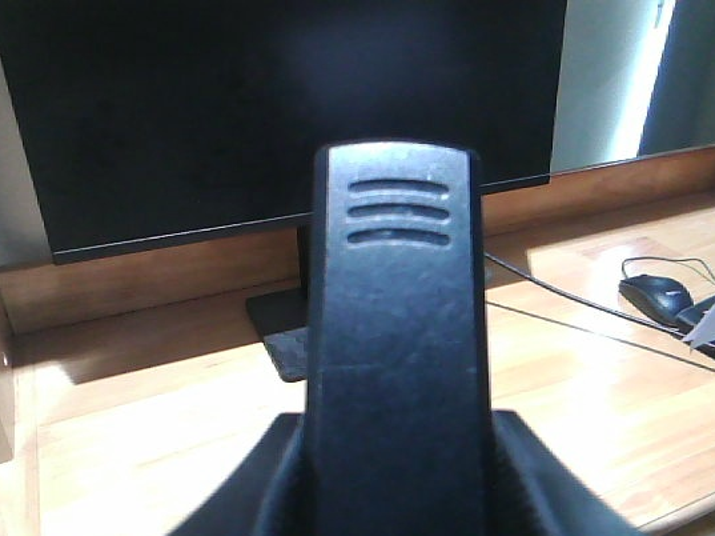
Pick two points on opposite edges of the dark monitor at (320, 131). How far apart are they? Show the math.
Physical size ≈ 54.5 cm
Opposite edges: (19, 131), (553, 131)
Apparent size = 553 - 19 = 534 px
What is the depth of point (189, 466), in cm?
57.3
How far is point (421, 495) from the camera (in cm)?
8.9
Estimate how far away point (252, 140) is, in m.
0.624
